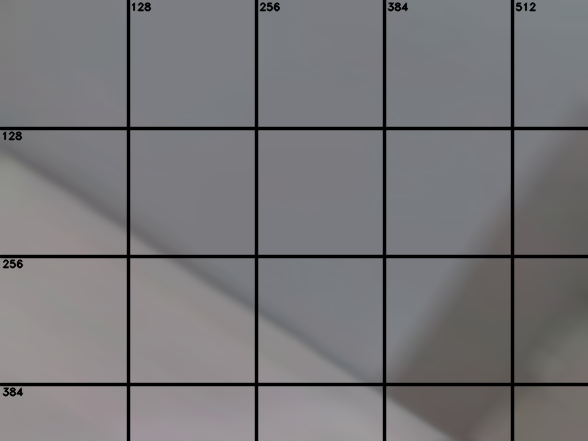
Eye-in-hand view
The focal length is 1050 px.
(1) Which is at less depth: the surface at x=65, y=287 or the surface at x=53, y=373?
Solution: the surface at x=53, y=373
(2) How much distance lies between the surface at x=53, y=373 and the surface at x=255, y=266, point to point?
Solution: approximately 25.1 centimeters
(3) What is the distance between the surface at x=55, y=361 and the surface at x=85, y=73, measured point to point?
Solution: approximately 27.6 centimeters
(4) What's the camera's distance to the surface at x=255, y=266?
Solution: approximately 76.5 centimeters
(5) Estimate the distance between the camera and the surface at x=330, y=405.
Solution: approximately 71.5 centimeters
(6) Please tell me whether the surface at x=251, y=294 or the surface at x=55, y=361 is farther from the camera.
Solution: the surface at x=251, y=294
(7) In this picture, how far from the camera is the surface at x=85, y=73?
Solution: approximately 76.0 centimeters
